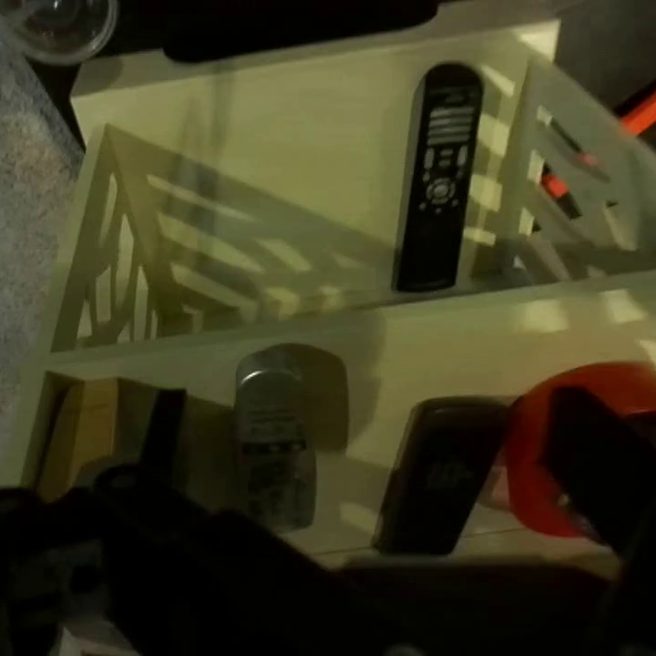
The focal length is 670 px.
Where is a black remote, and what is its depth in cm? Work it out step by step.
Position in the image: (425, 267)
Edges: (412, 175), (469, 182)
Size in pixels = sqrt((469 - 412)**2 + (182 - 175)**2) = 57 px
True size ~ 5.4 cm
Distance from the camera = focal length * true size / size in pixels = 670 * 5.4 / 57 = 63.5 cm
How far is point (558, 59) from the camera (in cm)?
65.6
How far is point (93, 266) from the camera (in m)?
0.487
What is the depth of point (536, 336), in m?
0.352
